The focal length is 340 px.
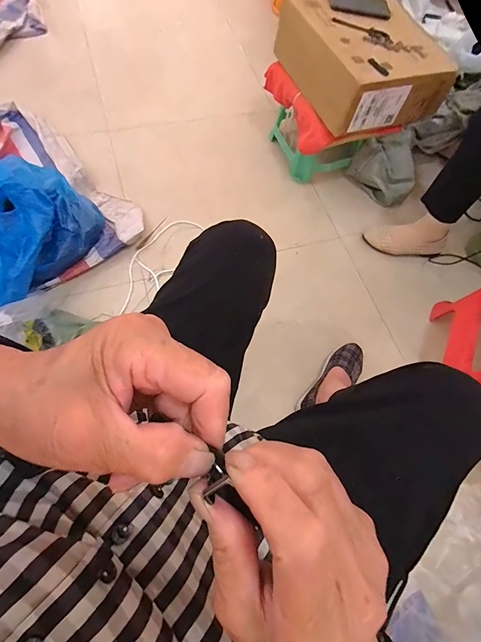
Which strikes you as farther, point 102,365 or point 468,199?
point 468,199

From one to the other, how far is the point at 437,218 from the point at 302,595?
3.492 feet

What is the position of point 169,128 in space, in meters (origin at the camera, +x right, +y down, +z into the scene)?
(-0.224, -0.610, 1.087)

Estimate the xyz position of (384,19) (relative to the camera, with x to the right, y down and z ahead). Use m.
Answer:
(0.385, -0.807, 0.917)

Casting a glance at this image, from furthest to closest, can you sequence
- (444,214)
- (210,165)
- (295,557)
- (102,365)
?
(210,165) > (444,214) > (102,365) > (295,557)

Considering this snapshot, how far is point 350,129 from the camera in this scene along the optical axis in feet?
2.94

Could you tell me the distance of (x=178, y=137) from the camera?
1076mm

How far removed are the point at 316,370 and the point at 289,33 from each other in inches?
35.15

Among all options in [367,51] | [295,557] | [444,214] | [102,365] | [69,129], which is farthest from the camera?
[69,129]

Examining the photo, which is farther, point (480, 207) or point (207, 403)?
point (480, 207)

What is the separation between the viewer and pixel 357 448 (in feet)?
1.30

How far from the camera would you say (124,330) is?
13.8 centimetres

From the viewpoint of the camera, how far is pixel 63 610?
159 mm

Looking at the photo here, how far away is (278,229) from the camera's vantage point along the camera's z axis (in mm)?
1035

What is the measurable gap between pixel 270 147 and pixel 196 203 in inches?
13.71

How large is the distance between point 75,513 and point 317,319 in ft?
2.49

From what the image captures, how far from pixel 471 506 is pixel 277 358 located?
0.52m

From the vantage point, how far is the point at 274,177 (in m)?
1.11

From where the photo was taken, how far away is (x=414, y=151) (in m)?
1.22

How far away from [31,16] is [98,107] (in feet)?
1.55

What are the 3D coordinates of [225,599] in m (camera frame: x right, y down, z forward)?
(-0.006, 0.114, 0.139)

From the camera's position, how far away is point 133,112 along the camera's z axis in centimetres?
145.5

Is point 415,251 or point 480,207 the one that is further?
point 480,207
